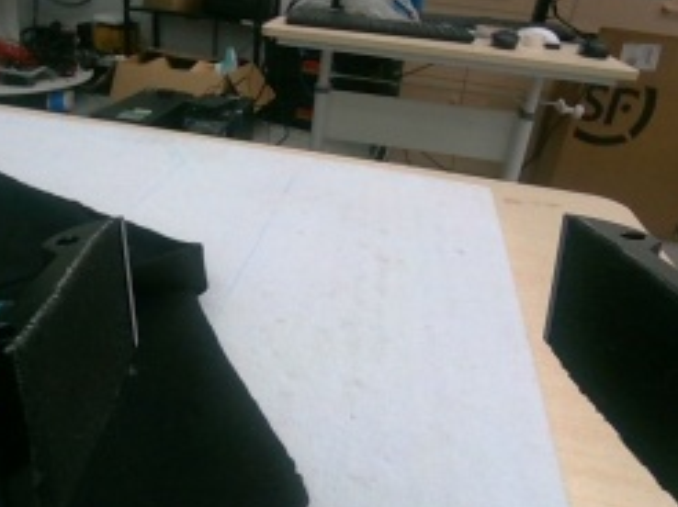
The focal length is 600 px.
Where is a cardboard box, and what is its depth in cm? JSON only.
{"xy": [152, 70], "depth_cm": 239.2}
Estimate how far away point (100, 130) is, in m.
0.433
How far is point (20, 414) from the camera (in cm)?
6.9
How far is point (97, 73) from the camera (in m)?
3.011
